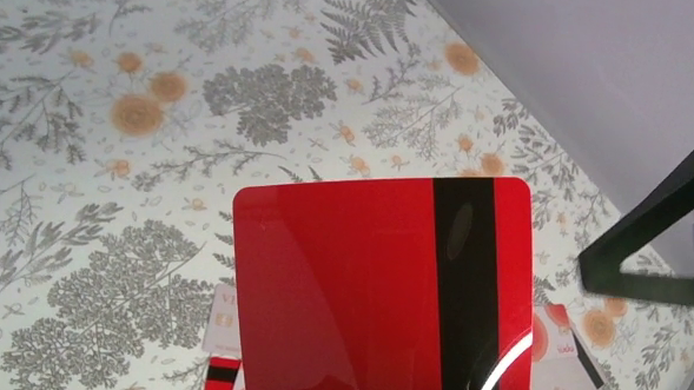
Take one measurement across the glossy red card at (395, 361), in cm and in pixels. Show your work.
Physical size ~ 5.2 cm
Opposite edges: (244, 364), (528, 359)
Size in pixels = sqrt((528 - 244)**2 + (364 - 359)**2) = 284 px
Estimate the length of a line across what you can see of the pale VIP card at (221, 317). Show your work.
Physical size ~ 5.5 cm
Opposite edges: (221, 284), (221, 355)
Size in pixels = 355 - 284 = 71 px
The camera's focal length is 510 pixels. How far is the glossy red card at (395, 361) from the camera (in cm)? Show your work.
Depth = focal length * physical size / size in pixels = 510 * 5.2 / 284 = 9.3 cm
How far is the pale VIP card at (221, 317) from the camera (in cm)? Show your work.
Depth = focal length * physical size / size in pixels = 510 * 5.5 / 71 = 39.5 cm
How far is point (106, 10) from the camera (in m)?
0.46
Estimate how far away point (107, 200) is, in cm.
39.6
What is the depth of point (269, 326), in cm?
9.2
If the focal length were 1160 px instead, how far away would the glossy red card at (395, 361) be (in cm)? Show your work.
Depth = focal length * physical size / size in pixels = 1160 * 5.2 / 284 = 21.2 cm
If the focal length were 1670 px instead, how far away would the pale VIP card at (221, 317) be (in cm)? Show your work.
Depth = focal length * physical size / size in pixels = 1670 * 5.5 / 71 = 129.4 cm
